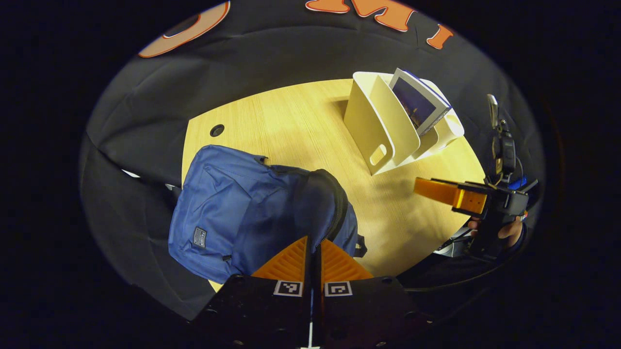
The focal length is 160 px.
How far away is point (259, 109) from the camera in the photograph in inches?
14.56

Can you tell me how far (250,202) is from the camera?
26.3 cm

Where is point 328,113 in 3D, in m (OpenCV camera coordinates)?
(0.048, -0.192, 0.384)

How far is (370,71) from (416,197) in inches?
19.71

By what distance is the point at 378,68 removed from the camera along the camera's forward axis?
15.13 inches

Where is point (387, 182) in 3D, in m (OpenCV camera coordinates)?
(0.173, 0.016, 0.320)

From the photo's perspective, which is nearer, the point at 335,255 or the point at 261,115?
the point at 335,255

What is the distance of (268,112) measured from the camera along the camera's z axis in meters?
0.368

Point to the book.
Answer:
(417,104)

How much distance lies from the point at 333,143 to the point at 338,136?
2.8cm

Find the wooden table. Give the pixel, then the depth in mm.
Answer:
(291, 121), 361 mm

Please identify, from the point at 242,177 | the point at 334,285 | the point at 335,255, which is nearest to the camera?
the point at 334,285

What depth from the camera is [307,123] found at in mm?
362

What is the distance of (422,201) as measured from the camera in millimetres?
305

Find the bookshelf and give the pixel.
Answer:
(383, 126)

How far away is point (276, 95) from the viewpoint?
1.310 feet

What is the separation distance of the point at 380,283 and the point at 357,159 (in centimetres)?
30.5

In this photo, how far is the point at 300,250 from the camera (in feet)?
0.367

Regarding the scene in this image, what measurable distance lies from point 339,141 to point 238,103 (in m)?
0.323

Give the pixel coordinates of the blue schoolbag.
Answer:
(243, 213)

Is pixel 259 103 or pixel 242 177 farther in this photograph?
pixel 259 103
